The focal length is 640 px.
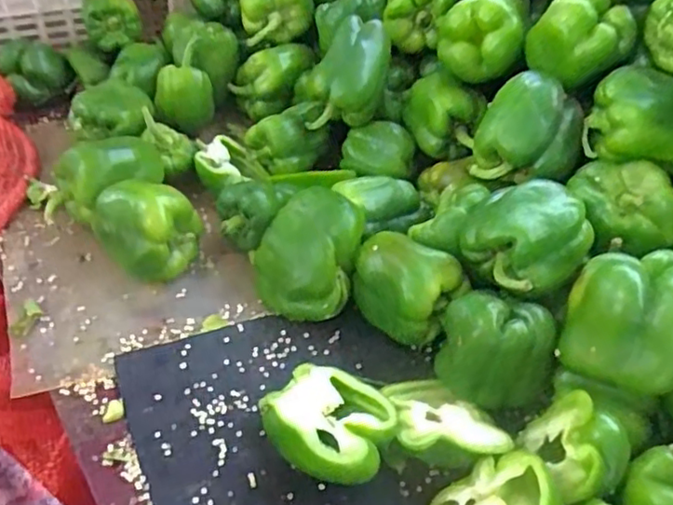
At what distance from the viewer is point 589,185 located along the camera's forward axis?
593 millimetres

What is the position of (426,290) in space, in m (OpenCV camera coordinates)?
(0.077, 0.032, 0.554)

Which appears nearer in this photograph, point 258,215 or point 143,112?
point 258,215

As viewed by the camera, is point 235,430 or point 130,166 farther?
point 130,166

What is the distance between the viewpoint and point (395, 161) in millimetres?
734

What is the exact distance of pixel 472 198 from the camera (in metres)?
0.60

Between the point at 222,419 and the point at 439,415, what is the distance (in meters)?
0.18

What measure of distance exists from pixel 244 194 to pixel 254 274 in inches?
3.21

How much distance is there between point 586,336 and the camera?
49.4 cm

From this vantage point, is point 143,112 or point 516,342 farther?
point 143,112

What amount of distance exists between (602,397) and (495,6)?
1.309ft

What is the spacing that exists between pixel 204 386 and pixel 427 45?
1.578 ft

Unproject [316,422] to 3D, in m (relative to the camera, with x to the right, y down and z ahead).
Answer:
(-0.015, 0.128, 0.481)

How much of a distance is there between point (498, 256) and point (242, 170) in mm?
335

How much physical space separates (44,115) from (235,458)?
1.903ft

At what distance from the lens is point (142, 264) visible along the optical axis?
618 mm

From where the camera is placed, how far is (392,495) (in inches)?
19.55

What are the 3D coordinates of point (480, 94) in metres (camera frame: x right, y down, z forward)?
(0.155, -0.170, 0.698)

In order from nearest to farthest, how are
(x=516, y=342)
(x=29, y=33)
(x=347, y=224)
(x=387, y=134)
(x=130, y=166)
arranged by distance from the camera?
(x=516, y=342)
(x=347, y=224)
(x=130, y=166)
(x=387, y=134)
(x=29, y=33)

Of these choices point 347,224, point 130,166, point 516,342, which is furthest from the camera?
point 130,166

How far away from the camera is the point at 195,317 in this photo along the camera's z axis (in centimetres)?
61.1

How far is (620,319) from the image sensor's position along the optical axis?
0.48m

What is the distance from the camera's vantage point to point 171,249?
61.0 cm
